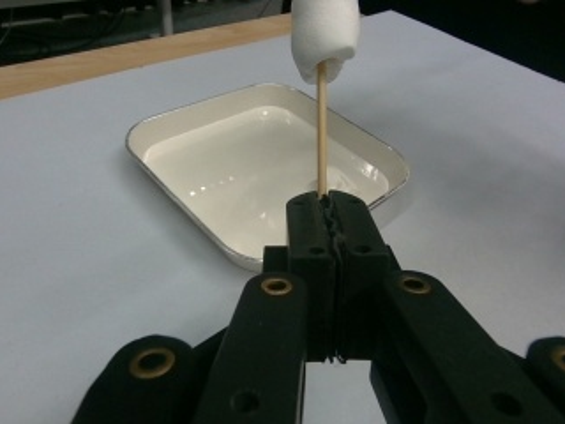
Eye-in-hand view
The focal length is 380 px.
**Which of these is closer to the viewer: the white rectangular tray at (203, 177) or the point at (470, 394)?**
The point at (470, 394)

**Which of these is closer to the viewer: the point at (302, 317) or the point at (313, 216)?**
The point at (302, 317)

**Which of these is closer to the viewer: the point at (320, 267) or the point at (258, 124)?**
The point at (320, 267)

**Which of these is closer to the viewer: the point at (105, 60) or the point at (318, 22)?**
The point at (318, 22)

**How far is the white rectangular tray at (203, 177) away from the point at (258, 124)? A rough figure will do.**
3 inches

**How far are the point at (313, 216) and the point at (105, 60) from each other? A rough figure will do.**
15 inches

